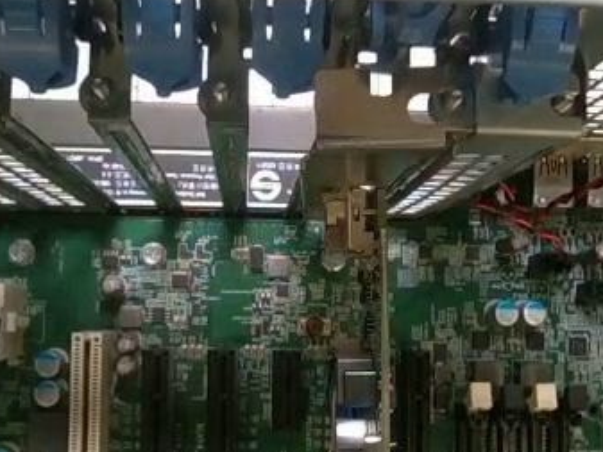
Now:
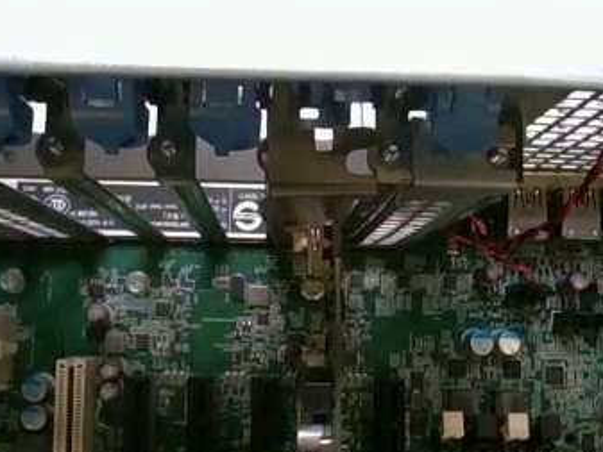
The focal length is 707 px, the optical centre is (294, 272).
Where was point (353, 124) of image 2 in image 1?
[414, 68]
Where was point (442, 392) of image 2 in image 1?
[465, 364]
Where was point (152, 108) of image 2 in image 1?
[205, 49]
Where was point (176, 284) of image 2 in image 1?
[193, 256]
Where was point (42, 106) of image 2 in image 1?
[86, 46]
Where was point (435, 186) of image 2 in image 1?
[498, 135]
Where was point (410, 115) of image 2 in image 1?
[471, 60]
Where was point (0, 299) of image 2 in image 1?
[9, 272]
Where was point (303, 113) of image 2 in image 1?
[361, 57]
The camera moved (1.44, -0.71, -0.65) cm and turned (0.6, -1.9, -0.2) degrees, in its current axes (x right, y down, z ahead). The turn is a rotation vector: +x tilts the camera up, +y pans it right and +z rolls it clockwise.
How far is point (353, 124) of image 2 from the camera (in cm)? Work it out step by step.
In image 1: (414, 68)
Lens distortion: small
Corrected for the turn = (414, 68) rotated by (-0.6, 1.9, 0.2) degrees = (439, 75)
Shift in x = 439 − 353 = 86 px
Pixels from centre = 439 − 294 = 145 px
Depth = (focal length × move right − pixels from centre × move ahead) / shift = (707 × 1.44 − 145 × (-0.65)) / 86 = (1018.08 − (-94.25)) / 86 = 1112.33 / 86 = 12.9 cm
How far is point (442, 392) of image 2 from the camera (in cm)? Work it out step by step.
In image 1: (465, 364)
Lens distortion: small
Corrected for the turn = (465, 364) rotated by (-0.6, 1.9, 0.2) degrees = (490, 373)
Shift in x = 490 − 442 = 48 px
Pixels from centre = 490 − 294 = 196 px
Depth = (focal length × move right − pixels from centre × move ahead) / shift = (707 × 1.44 − 196 × (-0.65)) / 48 = (1018.08 − (-127.4)) / 48 = 1145.48 / 48 = 23.9 cm
